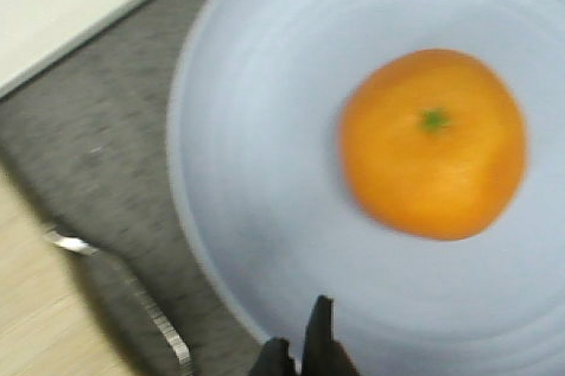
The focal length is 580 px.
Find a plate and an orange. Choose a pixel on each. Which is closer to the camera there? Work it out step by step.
Plate: at (524, 319), depth ≈ 26.0 cm
Orange: at (433, 146), depth ≈ 21.5 cm
Depths: 21.5 < 26.0
Closer to the camera: orange
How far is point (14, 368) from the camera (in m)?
0.247
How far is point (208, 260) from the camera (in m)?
0.244
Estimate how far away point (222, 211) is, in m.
0.255
